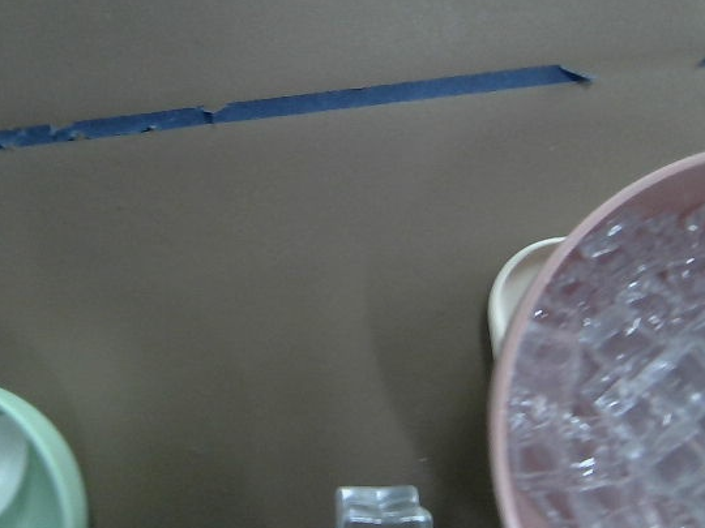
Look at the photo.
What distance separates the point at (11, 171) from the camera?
I'd say 0.303 m.
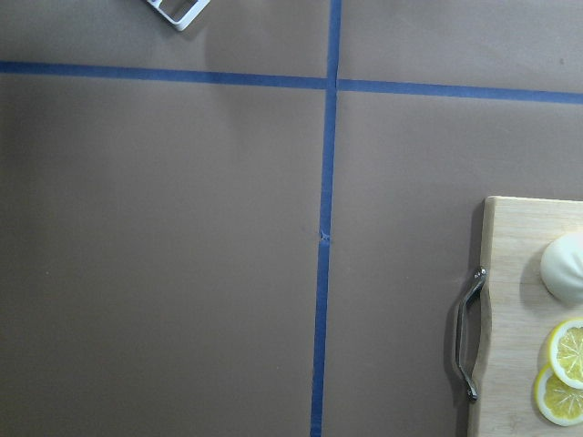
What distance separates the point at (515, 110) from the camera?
I'd say 0.376 m.
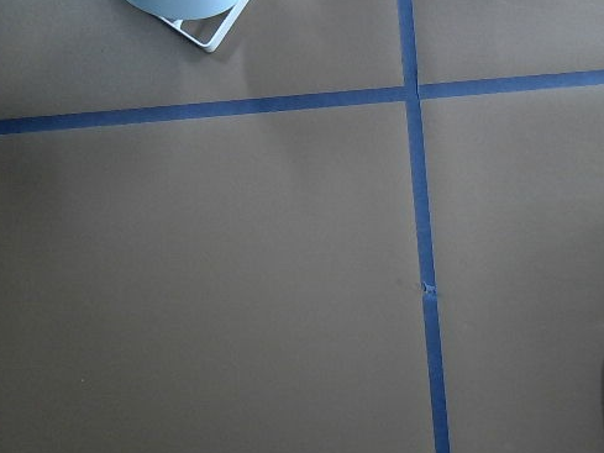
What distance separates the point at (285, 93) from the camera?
I'd say 0.387 m.
